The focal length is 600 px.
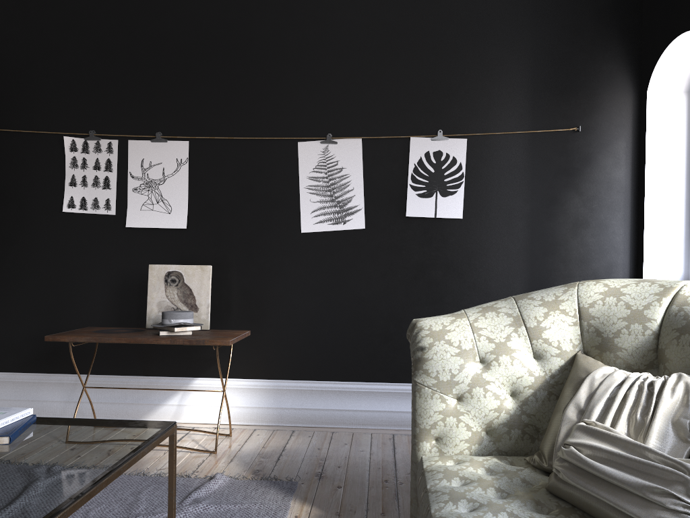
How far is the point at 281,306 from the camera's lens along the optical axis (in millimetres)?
4359

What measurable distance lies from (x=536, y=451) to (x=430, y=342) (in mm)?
594

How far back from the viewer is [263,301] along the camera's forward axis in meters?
4.37

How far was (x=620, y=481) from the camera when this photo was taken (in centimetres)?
160

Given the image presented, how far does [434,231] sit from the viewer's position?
4.29 m

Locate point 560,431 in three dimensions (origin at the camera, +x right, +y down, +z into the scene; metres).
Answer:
(0.75, 0.56, 2.08)

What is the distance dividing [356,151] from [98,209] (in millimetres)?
1960

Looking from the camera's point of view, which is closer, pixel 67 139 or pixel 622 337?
pixel 622 337

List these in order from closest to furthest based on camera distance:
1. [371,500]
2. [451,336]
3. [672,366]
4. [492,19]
[672,366] → [451,336] → [371,500] → [492,19]

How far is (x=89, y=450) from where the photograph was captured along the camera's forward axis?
1.91m

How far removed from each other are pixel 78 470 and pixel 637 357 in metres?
1.95

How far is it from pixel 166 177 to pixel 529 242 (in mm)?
2682

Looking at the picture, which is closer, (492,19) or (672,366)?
(672,366)

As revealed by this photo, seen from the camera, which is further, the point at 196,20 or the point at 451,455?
the point at 196,20

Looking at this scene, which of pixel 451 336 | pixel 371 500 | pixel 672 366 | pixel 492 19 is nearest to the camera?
pixel 672 366

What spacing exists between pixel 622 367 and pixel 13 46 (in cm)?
463

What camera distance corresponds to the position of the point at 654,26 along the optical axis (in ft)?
13.1

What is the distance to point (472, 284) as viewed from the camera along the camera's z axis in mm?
4274

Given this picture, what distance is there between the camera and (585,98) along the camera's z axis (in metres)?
4.21

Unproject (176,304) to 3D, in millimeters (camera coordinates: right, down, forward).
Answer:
(-1156, 230, 4092)

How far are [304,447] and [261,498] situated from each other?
2.85 ft

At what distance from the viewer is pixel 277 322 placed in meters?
4.36

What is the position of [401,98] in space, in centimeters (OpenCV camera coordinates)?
(41, -124, 429)
